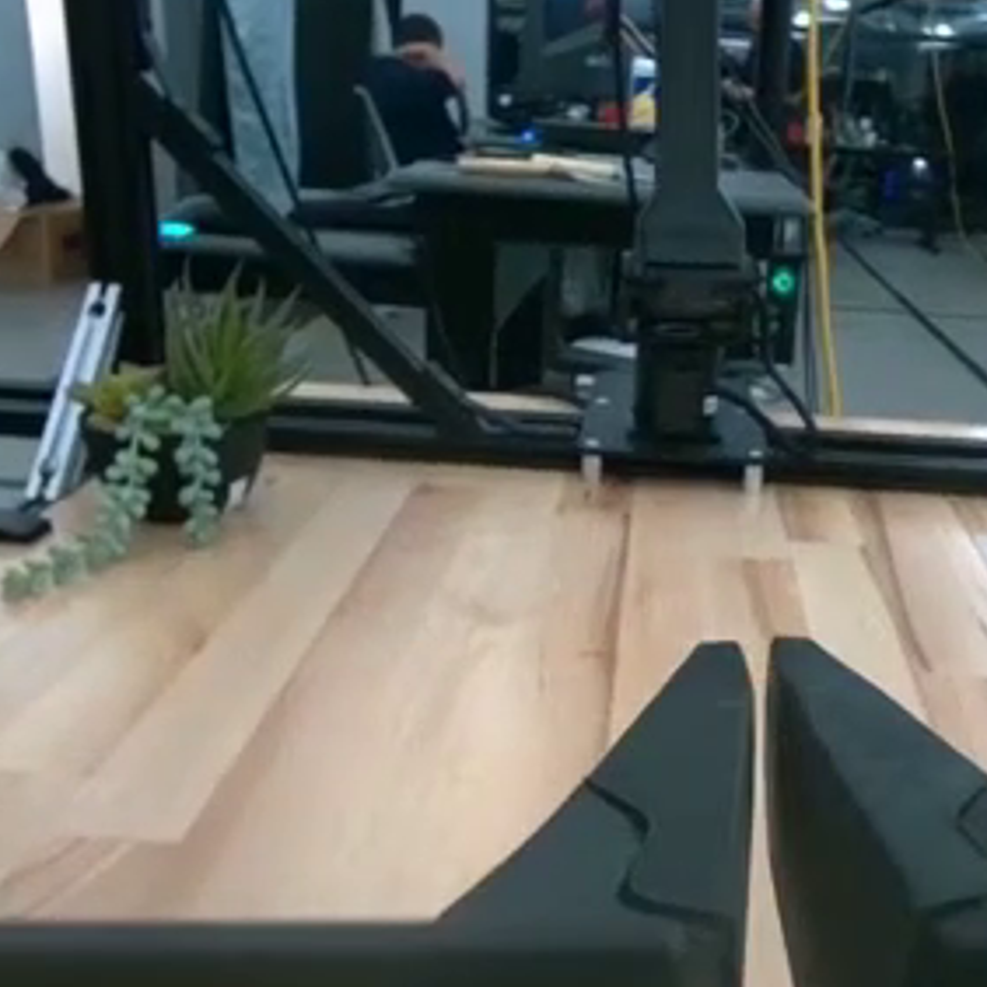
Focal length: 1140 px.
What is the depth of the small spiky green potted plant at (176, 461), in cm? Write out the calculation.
True span ~ 8.9 cm
Opposite edges: (86, 416), (240, 493)
Apparent span = sqrt((240 - 86)**2 + (493 - 416)**2) = 172 px
Distance = focal length * true span / apparent span = 1140 * 8.9 / 172 = 59.0 cm
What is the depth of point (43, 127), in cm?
584.0
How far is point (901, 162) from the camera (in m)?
5.99
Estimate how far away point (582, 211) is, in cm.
120.5
